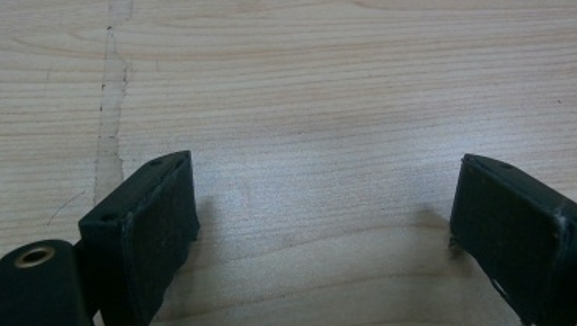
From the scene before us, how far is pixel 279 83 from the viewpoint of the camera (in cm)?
15.7

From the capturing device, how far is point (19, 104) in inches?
6.00

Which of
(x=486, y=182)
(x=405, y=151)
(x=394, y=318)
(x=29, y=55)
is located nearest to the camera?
(x=486, y=182)

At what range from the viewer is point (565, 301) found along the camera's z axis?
6.9cm

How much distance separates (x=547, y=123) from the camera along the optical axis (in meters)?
0.150

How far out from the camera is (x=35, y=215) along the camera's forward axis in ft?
0.430

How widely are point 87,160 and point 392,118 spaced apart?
0.430ft

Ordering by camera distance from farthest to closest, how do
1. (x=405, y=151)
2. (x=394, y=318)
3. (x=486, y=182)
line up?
(x=405, y=151) → (x=394, y=318) → (x=486, y=182)

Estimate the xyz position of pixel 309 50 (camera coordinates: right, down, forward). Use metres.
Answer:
(0.010, -0.055, 0.165)

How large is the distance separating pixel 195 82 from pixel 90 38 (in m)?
0.061

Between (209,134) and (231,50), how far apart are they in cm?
4.6

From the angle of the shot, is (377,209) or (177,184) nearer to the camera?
(177,184)

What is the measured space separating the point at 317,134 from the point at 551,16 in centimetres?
14.5

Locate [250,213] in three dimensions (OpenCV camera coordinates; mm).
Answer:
(-15, 20, 132)

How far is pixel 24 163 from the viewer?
0.460ft

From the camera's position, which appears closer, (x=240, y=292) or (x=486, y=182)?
(x=486, y=182)

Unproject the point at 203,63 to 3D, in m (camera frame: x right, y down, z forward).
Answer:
(-0.040, -0.047, 0.162)

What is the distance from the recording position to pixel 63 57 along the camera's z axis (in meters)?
0.163

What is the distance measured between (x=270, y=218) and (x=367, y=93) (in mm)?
73

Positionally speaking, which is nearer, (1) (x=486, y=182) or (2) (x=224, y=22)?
(1) (x=486, y=182)

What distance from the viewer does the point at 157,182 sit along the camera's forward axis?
3.18 inches

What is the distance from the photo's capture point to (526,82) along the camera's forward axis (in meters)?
0.159

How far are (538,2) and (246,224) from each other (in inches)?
7.64
